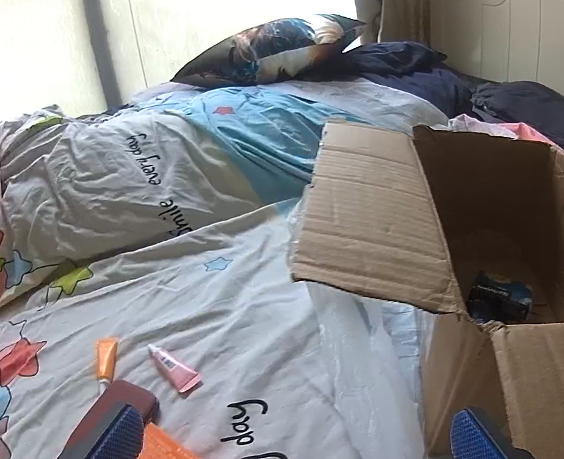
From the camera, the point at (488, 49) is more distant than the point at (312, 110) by 553 mm.
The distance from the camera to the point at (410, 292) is 159 mm.
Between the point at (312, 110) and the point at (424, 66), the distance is 361 mm.
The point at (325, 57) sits 739 mm from the camera.
